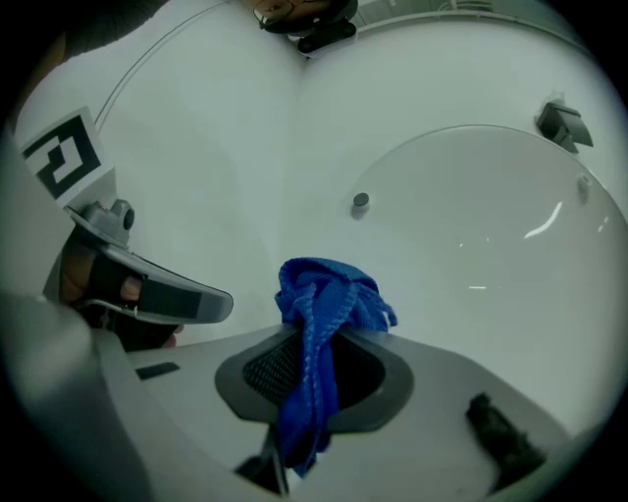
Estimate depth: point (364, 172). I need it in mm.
The depth is 432 millimetres.

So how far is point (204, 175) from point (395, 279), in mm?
They're about 636 millimetres apart.

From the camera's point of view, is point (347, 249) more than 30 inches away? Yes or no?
no

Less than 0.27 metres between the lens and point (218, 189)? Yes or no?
no

